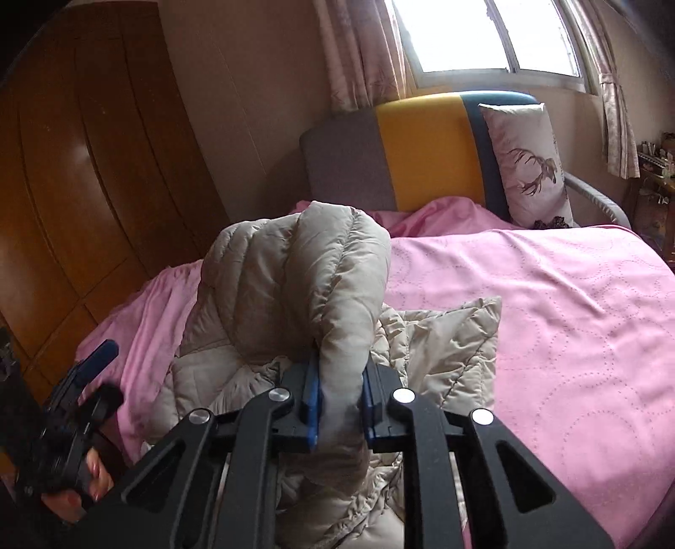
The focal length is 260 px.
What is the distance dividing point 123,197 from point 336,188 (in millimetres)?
1159

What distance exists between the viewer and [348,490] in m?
0.087

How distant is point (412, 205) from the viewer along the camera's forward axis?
102.8 centimetres

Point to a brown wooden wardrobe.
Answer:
(84, 190)

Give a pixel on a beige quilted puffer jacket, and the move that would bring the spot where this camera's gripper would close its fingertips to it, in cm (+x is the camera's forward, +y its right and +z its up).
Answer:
(295, 287), offset (0.4, -2.3, 3.4)

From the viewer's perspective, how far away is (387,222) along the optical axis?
1.026 metres

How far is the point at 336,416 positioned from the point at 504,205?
1.093 metres

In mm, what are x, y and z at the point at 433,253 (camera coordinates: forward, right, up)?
(456, 177, 53)

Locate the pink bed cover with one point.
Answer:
(569, 329)

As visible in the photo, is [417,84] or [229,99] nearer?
[417,84]

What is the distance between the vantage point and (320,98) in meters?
1.124

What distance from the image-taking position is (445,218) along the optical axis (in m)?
0.881

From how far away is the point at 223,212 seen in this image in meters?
1.751

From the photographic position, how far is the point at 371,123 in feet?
3.165

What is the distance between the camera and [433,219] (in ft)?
2.997

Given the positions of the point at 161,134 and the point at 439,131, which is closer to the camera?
the point at 439,131

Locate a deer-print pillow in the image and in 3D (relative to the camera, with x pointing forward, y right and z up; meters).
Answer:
[527, 164], at (0.704, 0.706, 0.437)

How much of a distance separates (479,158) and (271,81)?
117.7cm

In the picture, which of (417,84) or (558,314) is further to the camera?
(417,84)

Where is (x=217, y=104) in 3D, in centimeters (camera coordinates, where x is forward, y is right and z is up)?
(127.3, -78.8, 116.1)

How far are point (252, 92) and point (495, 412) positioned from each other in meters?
1.723
